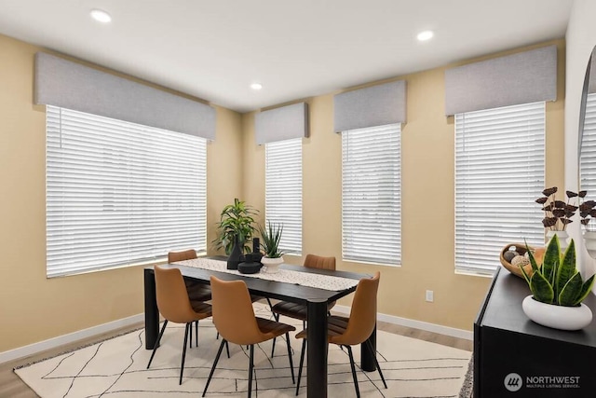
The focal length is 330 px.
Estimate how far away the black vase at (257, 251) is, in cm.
299.4
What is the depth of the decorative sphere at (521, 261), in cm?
194.1
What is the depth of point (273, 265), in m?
2.838
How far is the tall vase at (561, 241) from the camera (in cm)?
177.7
